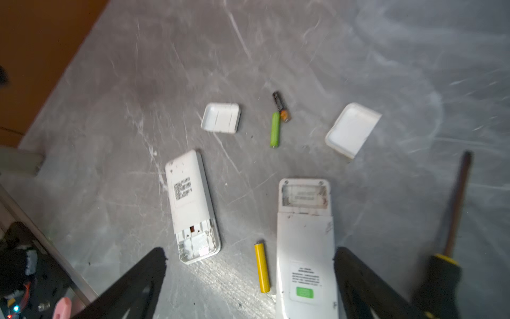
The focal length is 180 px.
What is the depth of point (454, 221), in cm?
16.1
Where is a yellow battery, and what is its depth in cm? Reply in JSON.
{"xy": [259, 246], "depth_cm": 19.7}
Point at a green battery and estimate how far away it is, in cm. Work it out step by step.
Pixel: (275, 126)
Opposite edges: (274, 148), (276, 112)
Size in pixels = sqrt((276 - 274)^2 + (148 - 112)^2) = 36 px
Actual size: about 4.5 cm
Distance from the camera = focal length * actual size / size in pixels = 180 * 4.5 / 36 = 22.5 cm
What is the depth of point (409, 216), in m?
0.17
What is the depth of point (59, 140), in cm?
37.7
